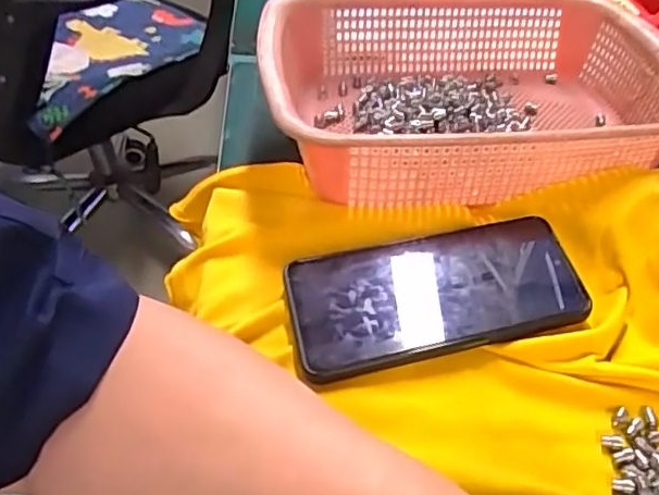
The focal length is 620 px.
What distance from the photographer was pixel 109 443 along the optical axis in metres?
0.236

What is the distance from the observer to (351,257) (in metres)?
0.360

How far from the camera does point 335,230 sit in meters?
0.394

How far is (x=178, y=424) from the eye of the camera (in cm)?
22.5

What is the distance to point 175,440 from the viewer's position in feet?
0.735

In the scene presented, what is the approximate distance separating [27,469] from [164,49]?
1.166 metres

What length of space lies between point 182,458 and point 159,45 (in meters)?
1.212

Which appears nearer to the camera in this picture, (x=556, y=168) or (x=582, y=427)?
(x=582, y=427)

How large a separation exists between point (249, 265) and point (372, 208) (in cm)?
8.3

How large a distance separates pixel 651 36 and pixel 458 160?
0.207m

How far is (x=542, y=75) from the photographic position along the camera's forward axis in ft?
1.782

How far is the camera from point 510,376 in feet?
1.039

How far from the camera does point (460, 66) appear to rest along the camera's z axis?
0.541 m

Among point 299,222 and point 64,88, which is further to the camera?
point 64,88

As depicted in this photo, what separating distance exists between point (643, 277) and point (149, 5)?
1.312 meters

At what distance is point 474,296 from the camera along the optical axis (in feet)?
1.111

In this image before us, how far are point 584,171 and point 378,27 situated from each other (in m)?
0.224

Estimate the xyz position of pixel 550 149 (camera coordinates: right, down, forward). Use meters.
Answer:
(0.135, -0.060, 0.363)

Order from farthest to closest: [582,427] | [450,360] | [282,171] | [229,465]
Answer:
1. [282,171]
2. [450,360]
3. [582,427]
4. [229,465]

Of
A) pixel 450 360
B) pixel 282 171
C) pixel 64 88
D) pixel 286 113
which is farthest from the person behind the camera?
pixel 64 88

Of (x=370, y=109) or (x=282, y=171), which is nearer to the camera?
(x=282, y=171)

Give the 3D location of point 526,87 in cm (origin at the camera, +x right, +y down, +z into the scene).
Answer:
(17.4, -14.1, 52.9)

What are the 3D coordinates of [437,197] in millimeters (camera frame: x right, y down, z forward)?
(70, -32, 394)
